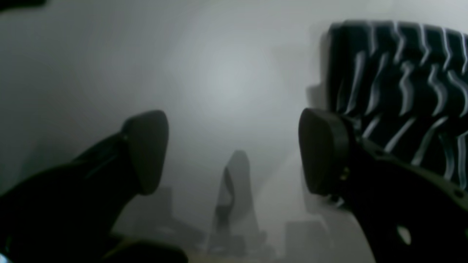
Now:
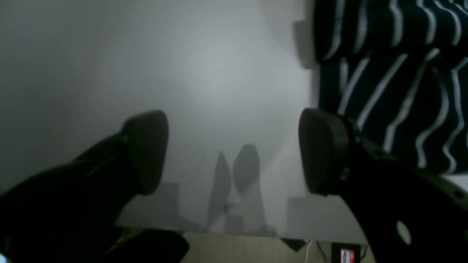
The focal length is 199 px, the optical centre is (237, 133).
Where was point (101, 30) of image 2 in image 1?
[145, 64]
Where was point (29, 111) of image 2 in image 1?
[70, 125]
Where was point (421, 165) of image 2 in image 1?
hidden
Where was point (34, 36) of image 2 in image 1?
[86, 60]
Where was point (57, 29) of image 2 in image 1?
[108, 57]
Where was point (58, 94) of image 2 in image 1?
[98, 114]
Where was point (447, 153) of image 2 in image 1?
hidden
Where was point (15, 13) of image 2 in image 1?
[73, 39]
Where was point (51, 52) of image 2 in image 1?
[99, 76]
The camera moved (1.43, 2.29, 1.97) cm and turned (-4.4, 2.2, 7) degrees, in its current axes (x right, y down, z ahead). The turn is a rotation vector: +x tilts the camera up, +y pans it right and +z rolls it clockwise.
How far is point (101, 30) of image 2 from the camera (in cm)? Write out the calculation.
Same point in image 1: (145, 64)
Lens distortion: small
Without the rotation = (145, 64) rotated by (4.4, -2.2, -7) degrees = (124, 58)
Shift in y = 58 - 30 = 28 px
Pixels from centre = 58 - 133 = -75 px
Depth = (focal length * move down - pixels from centre * move ahead) / shift = (199 * 2.29 - (-75) * 1.97) / 28 = (455.71 - (-147.75)) / 28 = 603.46 / 28 = 21.6 cm
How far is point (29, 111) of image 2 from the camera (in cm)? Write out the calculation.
Same point in image 1: (70, 125)
Lens distortion: too large to triangulate
Depth ~ 22.5 cm
